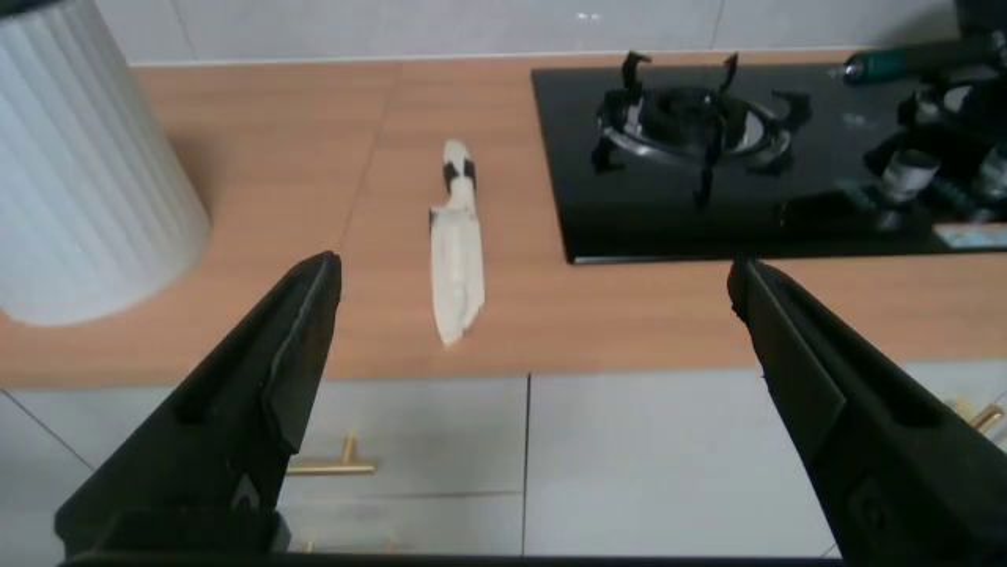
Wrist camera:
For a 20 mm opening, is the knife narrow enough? No.
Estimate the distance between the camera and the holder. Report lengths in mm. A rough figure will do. 319 mm.
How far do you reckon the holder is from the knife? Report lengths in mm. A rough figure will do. 245 mm.
